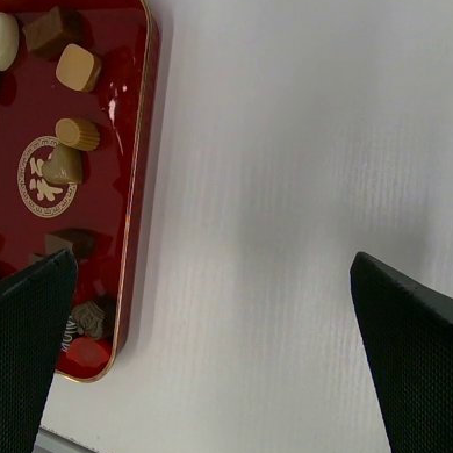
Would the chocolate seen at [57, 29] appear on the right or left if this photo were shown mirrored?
right
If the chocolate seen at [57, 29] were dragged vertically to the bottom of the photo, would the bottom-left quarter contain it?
yes
